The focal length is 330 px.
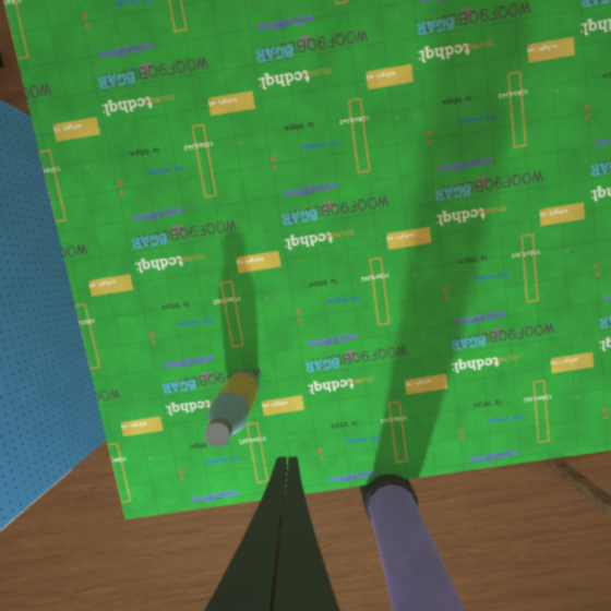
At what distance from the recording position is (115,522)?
5.170 ft

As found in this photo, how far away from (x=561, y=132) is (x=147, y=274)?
26.78 inches

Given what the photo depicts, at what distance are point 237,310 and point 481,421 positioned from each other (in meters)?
0.450

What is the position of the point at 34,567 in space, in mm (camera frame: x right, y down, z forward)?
(-1318, 1275, 1604)

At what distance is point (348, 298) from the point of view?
53.4cm

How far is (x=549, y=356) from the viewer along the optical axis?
21.41 inches

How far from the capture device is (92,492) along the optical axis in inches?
61.40

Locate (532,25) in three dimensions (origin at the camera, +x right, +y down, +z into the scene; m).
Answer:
(0.337, -0.414, 0.488)

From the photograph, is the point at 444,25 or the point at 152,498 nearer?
the point at 444,25

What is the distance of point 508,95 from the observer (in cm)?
49.9

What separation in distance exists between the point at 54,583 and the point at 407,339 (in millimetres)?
2188

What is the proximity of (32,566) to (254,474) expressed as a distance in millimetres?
1889

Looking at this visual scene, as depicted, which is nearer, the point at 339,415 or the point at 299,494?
the point at 299,494

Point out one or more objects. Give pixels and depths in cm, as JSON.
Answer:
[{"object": "bottle", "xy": [231, 407], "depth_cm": 42.1}]

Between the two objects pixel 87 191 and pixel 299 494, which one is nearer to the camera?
pixel 299 494

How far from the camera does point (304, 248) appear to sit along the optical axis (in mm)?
526

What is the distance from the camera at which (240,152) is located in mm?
510

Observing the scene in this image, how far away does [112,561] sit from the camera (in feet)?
5.246
